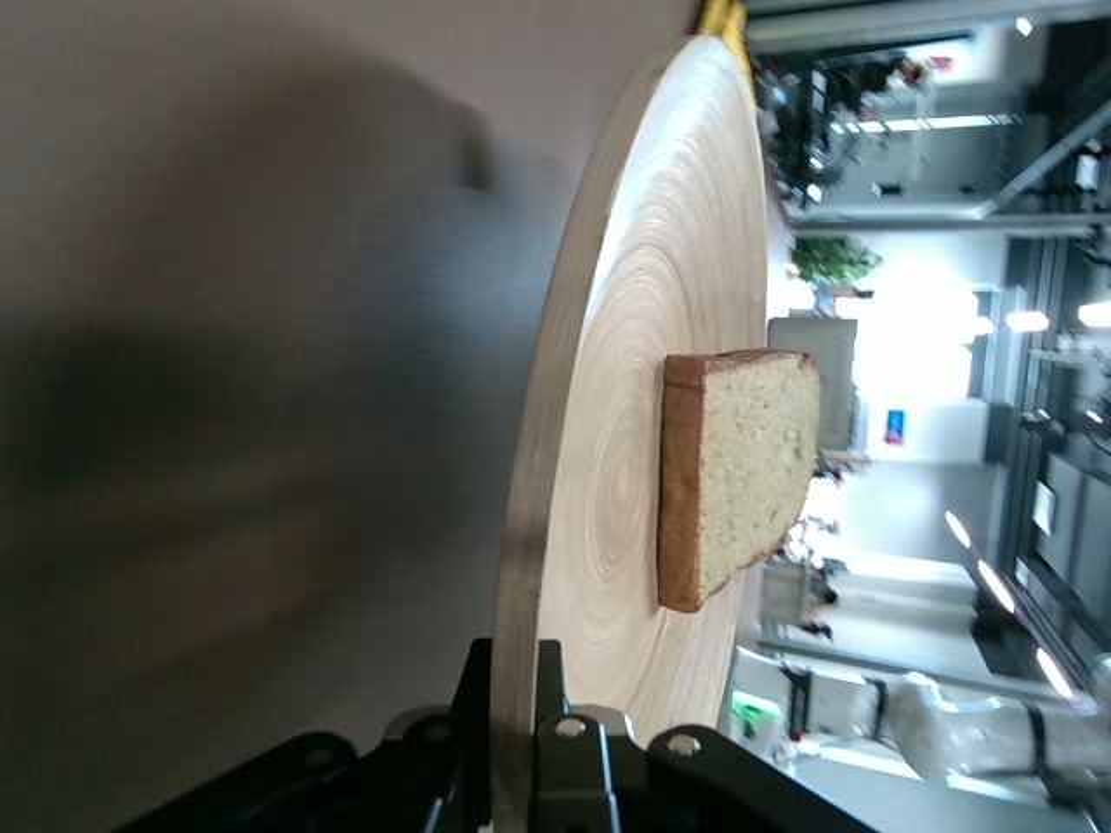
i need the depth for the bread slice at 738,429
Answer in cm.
It's 30.2cm away.
